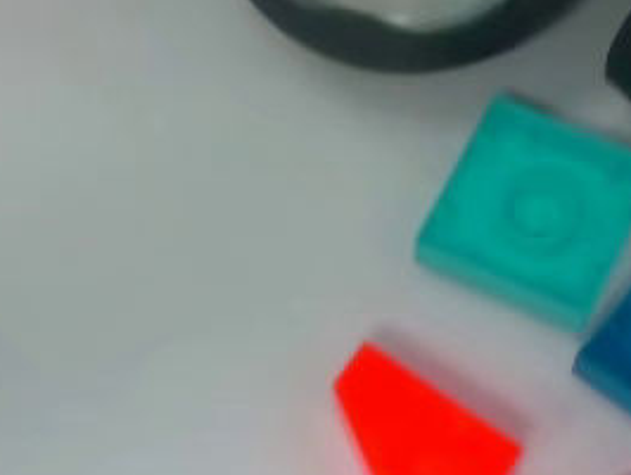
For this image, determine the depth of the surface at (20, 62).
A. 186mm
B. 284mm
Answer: B
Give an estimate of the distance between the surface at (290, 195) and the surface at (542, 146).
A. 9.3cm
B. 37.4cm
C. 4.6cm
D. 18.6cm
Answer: C
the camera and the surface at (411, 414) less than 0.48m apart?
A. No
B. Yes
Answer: B
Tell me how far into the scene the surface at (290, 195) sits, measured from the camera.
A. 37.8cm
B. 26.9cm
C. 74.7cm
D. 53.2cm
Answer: B
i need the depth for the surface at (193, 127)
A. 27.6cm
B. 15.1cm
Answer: A
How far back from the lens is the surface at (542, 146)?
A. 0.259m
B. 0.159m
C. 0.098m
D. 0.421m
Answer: A
